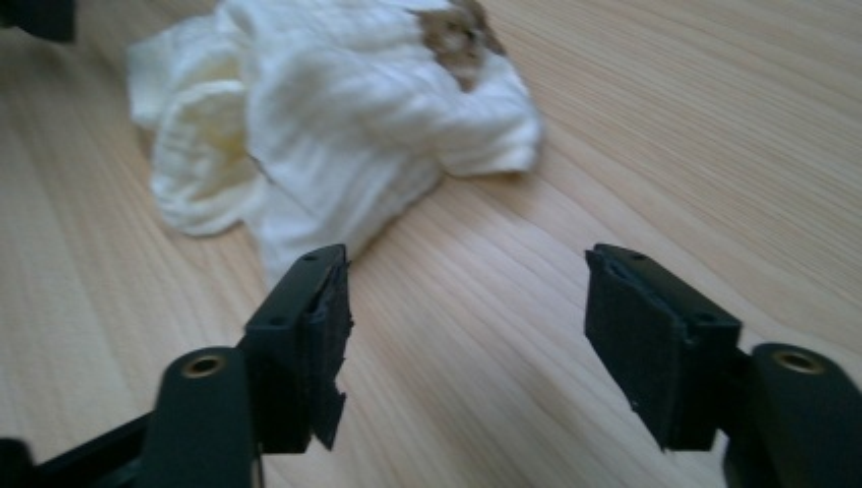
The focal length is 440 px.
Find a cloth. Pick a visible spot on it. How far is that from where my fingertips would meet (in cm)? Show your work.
Where the fingertips would meet: at (464, 277), depth ≈ 11.2 cm
Cloth: at (336, 123), depth ≈ 14.4 cm
Ahead = object depth - fingertip depth = 14.4 - 11.2 = 3.2 cm
Right of the fingertips ≈ -3.9 cm
Down from the fingertips ≈ -4.8 cm
Straight-line distance = sqrt(ahead^2 + right^2 + down^2) = sqrt(3.2^2 + (-3.9)^2 + (-4.8)^2) = 7.0 cm
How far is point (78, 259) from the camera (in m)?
0.168
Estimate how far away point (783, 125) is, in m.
0.165
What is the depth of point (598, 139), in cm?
17.0
